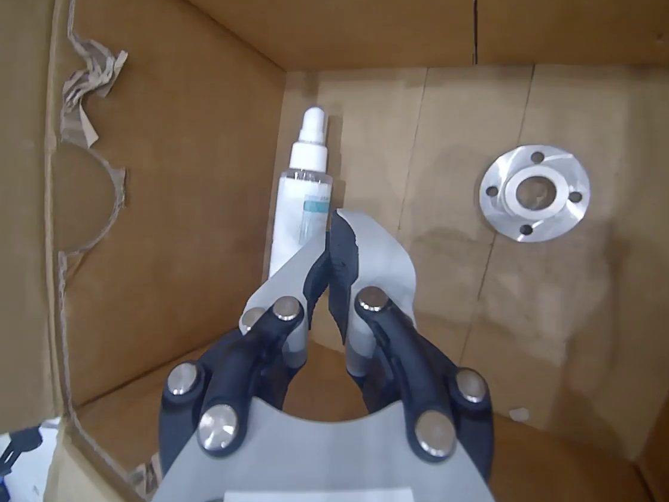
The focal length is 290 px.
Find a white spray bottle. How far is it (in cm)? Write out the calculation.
Location: (304, 191)
Endpoints: (278, 189), (331, 195)
Size in the image = √((331 − 278)² + (195 − 189)²) = 53 px
Physical size ≈ 3.7 cm
Depth = focal length × physical size / size in the image = 290 × 3.7 / 53 = 20.2 cm
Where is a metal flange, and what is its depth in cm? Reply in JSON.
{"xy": [534, 191], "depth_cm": 16.1}
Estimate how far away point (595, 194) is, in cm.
15.0
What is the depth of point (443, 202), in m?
0.187
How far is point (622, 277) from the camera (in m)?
0.146
